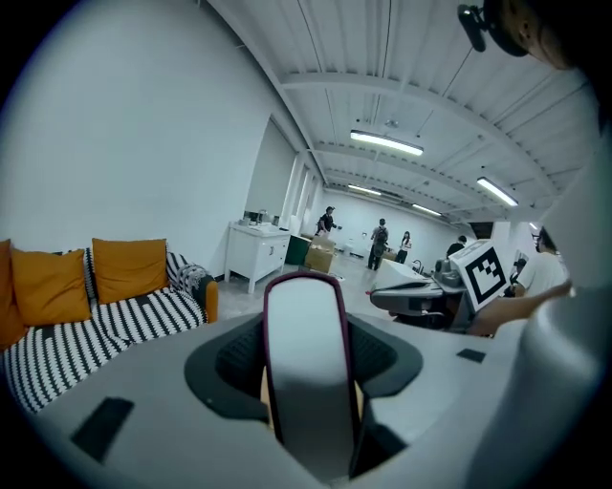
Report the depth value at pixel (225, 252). ~1.76 m
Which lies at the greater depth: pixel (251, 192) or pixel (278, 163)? Pixel (278, 163)
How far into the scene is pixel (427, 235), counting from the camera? ~4.26 m
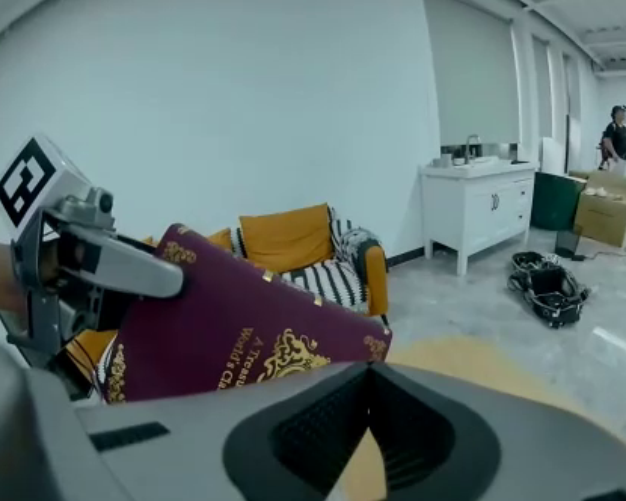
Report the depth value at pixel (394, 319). ~1.31 m
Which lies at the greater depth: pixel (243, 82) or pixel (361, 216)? Pixel (361, 216)
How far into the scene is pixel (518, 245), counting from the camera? ~1.63 m
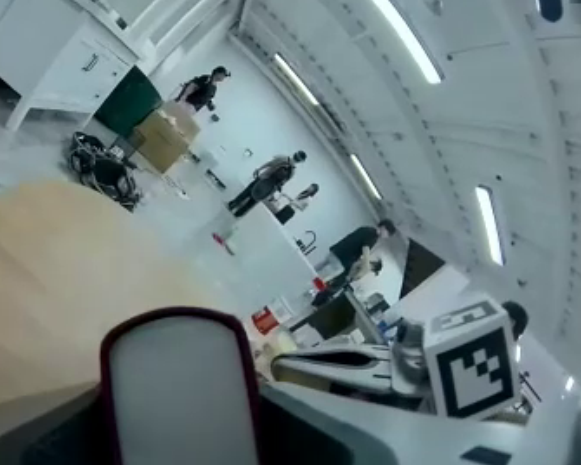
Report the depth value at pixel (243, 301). ~2.23 m
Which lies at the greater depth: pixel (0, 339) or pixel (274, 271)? Pixel (274, 271)
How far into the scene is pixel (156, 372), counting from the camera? ~0.08 m
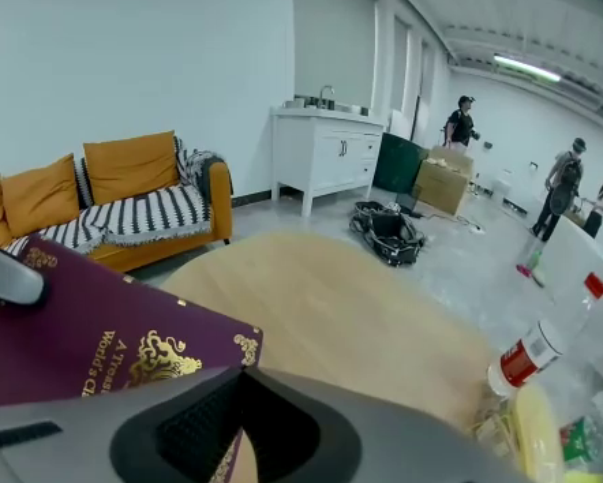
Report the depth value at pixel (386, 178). ~2.65 m
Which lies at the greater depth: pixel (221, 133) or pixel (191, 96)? Pixel (221, 133)
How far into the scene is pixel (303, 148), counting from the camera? ~1.53 m
